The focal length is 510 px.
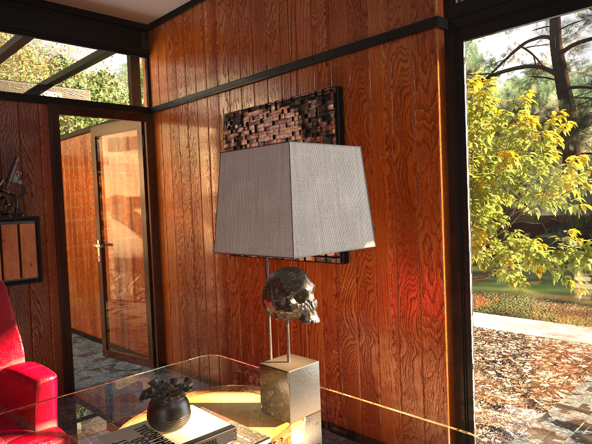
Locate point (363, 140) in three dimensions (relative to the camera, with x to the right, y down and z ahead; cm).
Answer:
(32, -39, 245)

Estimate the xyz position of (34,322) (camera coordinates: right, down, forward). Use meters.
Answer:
(-1.66, 0.64, 3.26)

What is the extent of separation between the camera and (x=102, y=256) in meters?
4.23

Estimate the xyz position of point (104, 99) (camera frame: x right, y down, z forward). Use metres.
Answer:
(-1.34, -0.86, 3.61)

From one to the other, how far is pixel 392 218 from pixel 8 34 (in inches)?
104

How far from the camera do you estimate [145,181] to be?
152 inches

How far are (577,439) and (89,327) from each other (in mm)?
4239

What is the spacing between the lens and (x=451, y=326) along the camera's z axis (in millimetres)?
2233

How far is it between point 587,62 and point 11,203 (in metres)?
2.97

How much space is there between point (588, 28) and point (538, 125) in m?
0.36

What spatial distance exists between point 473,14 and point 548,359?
141cm

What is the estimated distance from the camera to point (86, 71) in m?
3.52

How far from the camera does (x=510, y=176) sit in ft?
6.70

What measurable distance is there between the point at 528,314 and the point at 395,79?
1.15 m

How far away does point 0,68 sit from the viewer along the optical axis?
3.15 meters

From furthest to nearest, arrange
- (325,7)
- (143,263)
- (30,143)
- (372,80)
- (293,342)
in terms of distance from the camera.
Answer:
(143,263), (30,143), (293,342), (325,7), (372,80)

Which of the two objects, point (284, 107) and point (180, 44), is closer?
point (284, 107)

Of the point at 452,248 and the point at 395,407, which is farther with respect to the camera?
the point at 395,407

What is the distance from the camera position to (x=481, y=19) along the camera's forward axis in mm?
2072

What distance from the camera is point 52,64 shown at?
3.36m

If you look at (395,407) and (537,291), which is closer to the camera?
(537,291)

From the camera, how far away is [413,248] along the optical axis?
2287 millimetres

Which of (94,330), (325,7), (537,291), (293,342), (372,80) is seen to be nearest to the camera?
(537,291)
